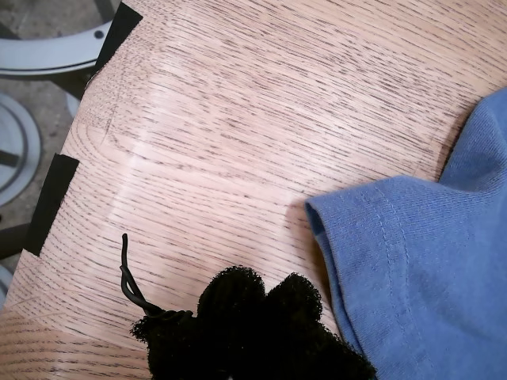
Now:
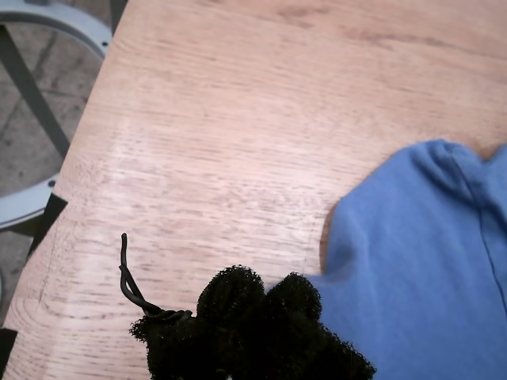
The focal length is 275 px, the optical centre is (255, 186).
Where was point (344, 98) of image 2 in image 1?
out of view
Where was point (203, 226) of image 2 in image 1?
[305, 89]
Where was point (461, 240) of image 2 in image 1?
out of view
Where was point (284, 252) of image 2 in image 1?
[397, 147]
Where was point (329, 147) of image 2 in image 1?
[482, 27]
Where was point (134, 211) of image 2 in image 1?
[223, 48]
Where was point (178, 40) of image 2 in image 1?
out of view
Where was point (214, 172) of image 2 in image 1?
[330, 20]
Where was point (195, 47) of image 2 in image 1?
out of view
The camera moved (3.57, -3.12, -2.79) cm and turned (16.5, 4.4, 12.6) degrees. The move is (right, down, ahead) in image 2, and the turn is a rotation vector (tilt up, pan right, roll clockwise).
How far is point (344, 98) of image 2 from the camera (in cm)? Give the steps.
Match in image 1: out of view, so can't triangulate
Depth ≈ 21.5 cm
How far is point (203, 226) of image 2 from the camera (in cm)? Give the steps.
Match in image 1: (305, 89)
Lens distortion: small
Without the rotation = (305, 89) rotated by (-16.5, -4.4, -12.6) degrees = (269, 166)
Disparity in x = 269 − 203 = 66 px
Pixels from centre = 269 − 255 = 14 px
Depth = (focal length × move right − pixels from centre × move ahead) ÷ disparity = (275 × 3.57 − 14 × (-2.79)) ÷ 66 = (981.75 − (-39.06)) ÷ 66 = 1020.81 ÷ 66 = 15.5 cm
